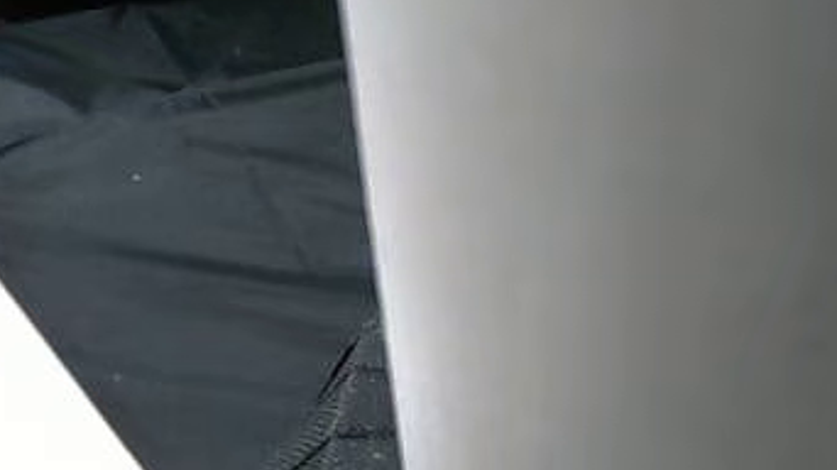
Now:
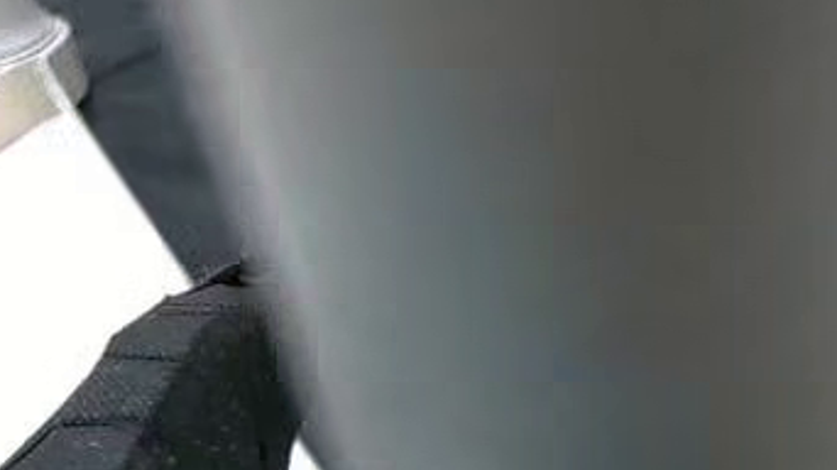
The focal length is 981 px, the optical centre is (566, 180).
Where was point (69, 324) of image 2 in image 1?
out of view
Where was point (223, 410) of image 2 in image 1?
on the gripper
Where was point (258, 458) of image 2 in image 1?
on the gripper
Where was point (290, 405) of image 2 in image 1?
on the gripper
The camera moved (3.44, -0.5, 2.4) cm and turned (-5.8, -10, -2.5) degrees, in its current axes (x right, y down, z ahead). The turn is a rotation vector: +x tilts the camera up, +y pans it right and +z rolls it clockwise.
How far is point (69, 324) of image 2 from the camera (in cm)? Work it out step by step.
Same point in image 1: out of view, so can't triangulate
Depth by eye ≈ 34.8 cm
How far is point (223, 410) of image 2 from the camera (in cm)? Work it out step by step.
Same point in image 1: it moves with the camera, so can't triangulate
Depth by eye ≈ 7.9 cm
